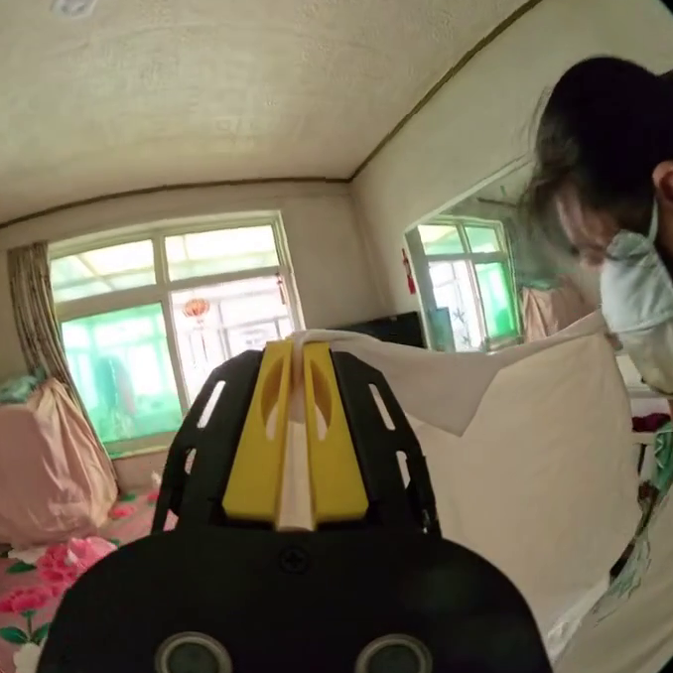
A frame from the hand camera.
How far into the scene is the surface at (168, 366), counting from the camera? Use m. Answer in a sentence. Looking through the camera, the surface at (168, 366) is about 1.707 m away.
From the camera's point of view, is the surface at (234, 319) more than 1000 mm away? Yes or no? yes
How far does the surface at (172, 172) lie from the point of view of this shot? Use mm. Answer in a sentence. The estimated depth of the surface at (172, 172) from the camera is 1554 mm.
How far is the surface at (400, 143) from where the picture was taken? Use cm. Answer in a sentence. The camera sees the surface at (400, 143) at a depth of 178.8 cm.
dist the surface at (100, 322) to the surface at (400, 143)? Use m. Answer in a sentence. From the surface at (100, 322) to the surface at (400, 143) it is 2.548 m.
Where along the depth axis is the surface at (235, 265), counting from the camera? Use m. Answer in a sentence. Measured from the camera, the surface at (235, 265) is 1.993 m away.
